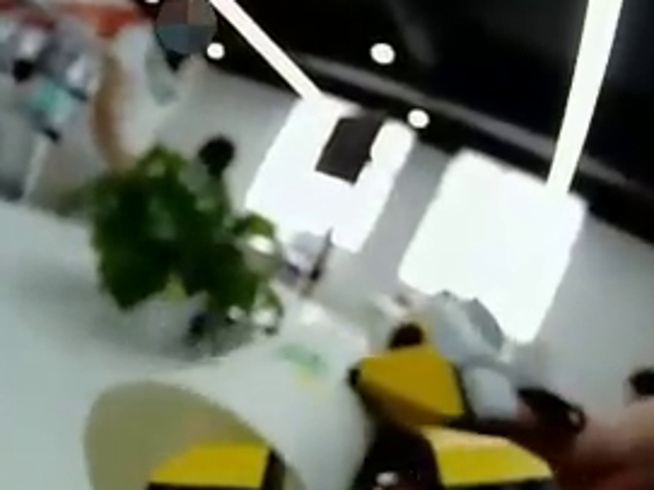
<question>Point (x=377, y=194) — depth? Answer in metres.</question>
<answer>5.312 m</answer>
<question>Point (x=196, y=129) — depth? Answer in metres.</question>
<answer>5.988 m</answer>
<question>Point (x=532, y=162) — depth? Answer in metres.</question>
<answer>4.933 m</answer>
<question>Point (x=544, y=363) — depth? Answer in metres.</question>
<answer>4.420 m</answer>
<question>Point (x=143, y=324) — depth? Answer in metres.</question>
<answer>0.813 m</answer>
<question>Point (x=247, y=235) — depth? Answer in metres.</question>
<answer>0.820 m</answer>
